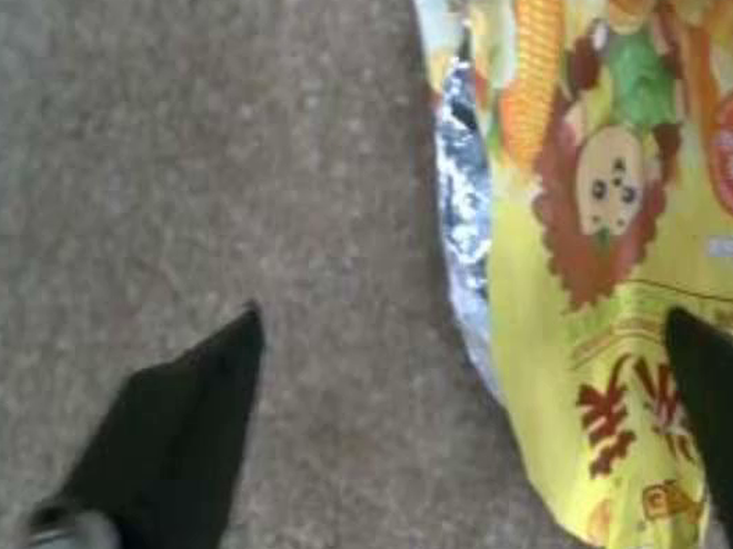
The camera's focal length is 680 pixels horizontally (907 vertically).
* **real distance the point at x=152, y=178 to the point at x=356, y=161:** 41 mm
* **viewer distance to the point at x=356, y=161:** 145 mm
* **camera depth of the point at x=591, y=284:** 136 mm
